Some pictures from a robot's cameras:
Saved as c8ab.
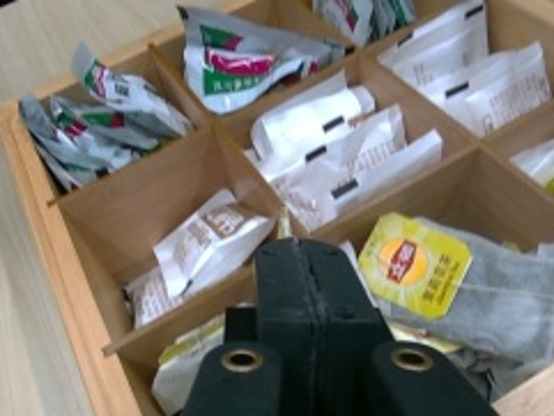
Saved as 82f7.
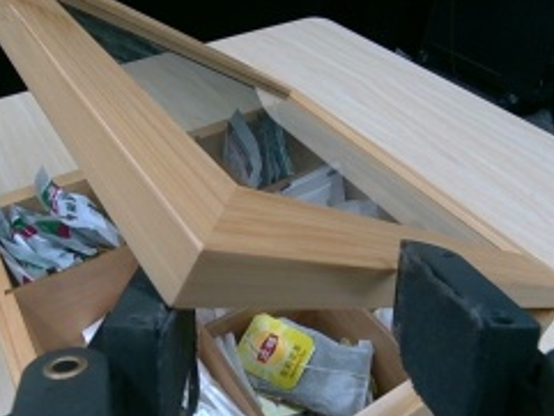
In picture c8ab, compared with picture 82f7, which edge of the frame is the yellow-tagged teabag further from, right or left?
Left
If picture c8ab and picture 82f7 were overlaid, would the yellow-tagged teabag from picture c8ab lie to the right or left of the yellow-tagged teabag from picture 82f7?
Right
